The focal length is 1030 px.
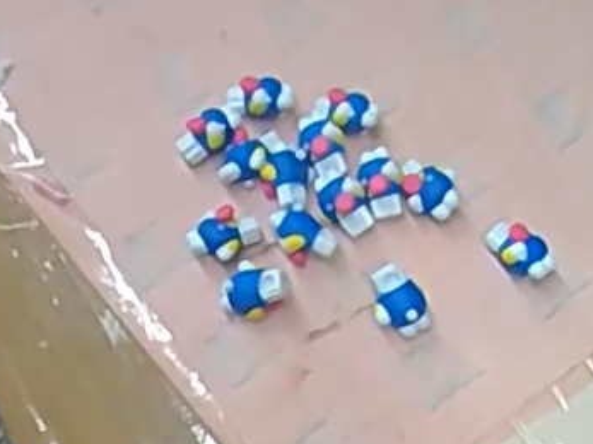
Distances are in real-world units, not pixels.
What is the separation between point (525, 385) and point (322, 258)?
74 mm

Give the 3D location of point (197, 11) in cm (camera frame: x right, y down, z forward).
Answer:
(-3.4, -7.2, 36.8)

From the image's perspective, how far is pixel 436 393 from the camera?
0.30 metres

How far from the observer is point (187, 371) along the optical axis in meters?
0.31

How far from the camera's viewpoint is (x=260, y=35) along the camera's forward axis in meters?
0.36

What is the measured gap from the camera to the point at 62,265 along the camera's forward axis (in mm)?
331

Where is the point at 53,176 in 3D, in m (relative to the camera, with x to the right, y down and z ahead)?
(-0.079, -0.014, 0.346)

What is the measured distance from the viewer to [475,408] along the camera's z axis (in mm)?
297

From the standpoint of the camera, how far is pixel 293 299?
317 mm

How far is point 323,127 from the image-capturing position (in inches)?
13.02

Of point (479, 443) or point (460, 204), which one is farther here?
point (460, 204)

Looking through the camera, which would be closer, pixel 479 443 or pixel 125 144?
pixel 479 443

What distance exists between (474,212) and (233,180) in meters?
0.08

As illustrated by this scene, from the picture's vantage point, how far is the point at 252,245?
0.32m

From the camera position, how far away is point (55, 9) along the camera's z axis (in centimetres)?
37.5

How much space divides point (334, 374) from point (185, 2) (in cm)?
14.6

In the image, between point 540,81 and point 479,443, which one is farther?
point 540,81

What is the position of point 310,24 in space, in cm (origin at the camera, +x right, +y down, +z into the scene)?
(0.5, -6.8, 36.5)

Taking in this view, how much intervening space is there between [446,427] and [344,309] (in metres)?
0.05

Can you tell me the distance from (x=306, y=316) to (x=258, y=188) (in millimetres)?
47
